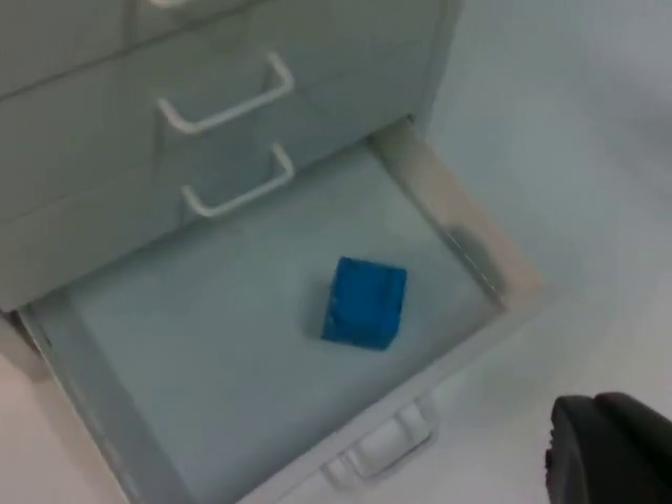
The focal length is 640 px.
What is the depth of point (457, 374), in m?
0.480
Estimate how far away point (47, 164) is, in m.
0.316
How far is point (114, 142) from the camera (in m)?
0.330
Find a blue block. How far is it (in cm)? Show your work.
Location: (368, 289)
Edges: (330, 297), (400, 311)
Size in the image = √((400 - 330)² + (311 - 297)²) = 71 px
Real size ≈ 4.9 cm
Depth = focal length × real size / size in the image = 640 × 4.9 / 71 = 44.2 cm
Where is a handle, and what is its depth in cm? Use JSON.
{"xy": [187, 126], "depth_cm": 33.9}
